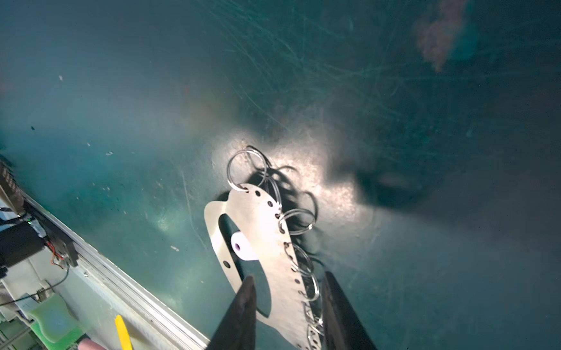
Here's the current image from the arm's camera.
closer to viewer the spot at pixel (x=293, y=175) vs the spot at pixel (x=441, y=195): the spot at pixel (x=441, y=195)
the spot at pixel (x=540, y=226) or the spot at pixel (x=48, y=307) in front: the spot at pixel (x=540, y=226)
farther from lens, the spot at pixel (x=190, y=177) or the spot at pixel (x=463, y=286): the spot at pixel (x=190, y=177)
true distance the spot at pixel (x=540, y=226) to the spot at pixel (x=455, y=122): 51 mm
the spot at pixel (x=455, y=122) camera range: 84 mm
